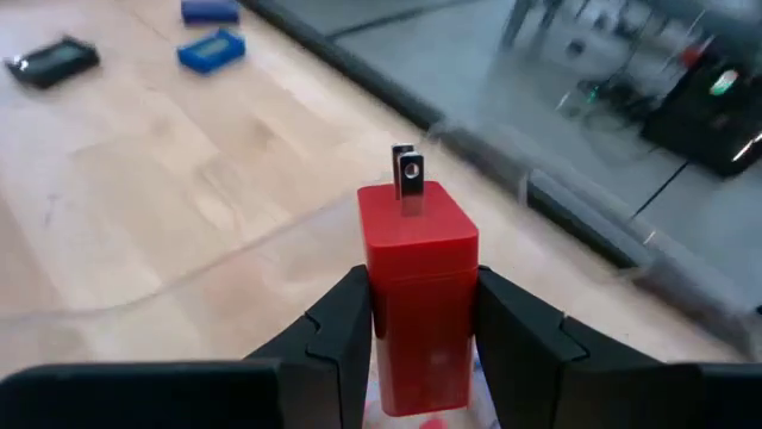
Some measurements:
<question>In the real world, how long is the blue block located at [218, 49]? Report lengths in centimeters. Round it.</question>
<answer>7 centimetres.</answer>
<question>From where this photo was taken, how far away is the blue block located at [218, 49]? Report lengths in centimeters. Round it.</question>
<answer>39 centimetres.</answer>
